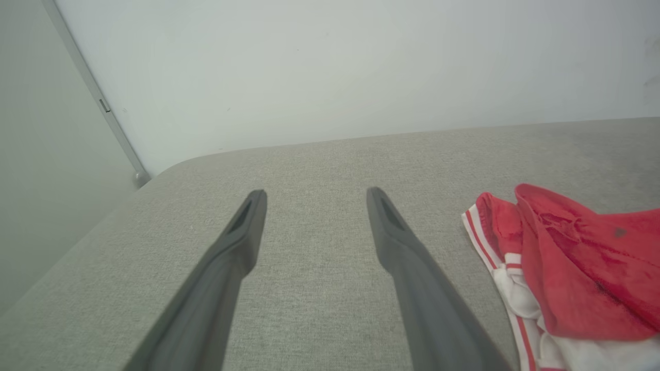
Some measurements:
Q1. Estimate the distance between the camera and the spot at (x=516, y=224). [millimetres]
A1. Somewhere near 204 mm.

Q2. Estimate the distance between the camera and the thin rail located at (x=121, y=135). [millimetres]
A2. Somewhere near 725 mm.

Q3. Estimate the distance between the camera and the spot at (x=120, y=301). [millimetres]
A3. Somewhere near 229 mm.

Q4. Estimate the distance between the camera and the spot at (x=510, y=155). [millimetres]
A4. Somewhere near 343 mm.

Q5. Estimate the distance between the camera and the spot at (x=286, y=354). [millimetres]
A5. Somewhere near 177 mm.

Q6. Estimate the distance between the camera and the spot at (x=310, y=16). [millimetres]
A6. Somewhere near 543 mm.

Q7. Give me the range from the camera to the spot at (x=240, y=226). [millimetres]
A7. About 85 mm.

